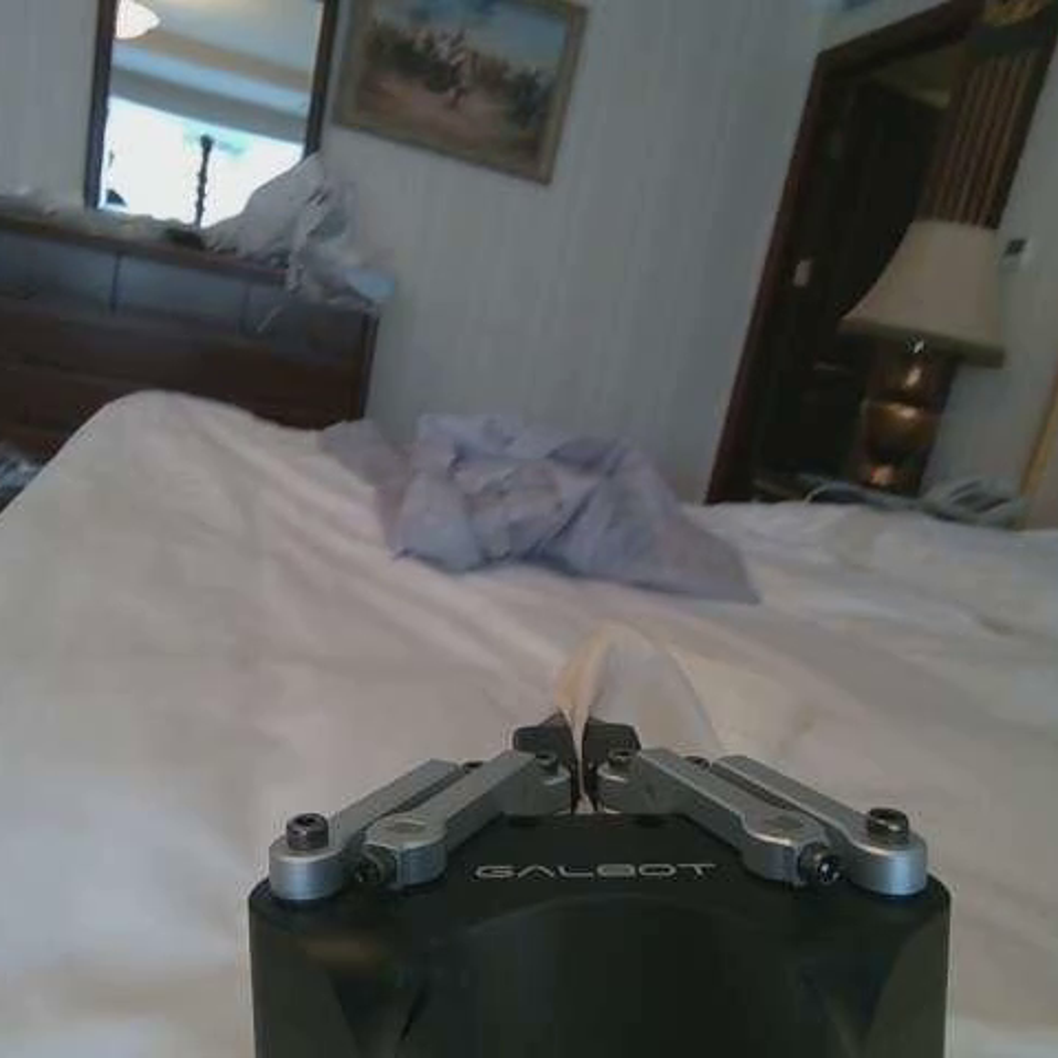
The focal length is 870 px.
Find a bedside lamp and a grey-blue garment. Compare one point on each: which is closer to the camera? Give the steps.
Bedside lamp: pixel (931, 309), depth ≈ 220.1 cm
Grey-blue garment: pixel (490, 490), depth ≈ 82.8 cm
Comparison: 82.8 < 220.1
Closer: grey-blue garment
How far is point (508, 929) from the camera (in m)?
0.114
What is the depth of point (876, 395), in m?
2.434
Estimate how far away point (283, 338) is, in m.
2.632
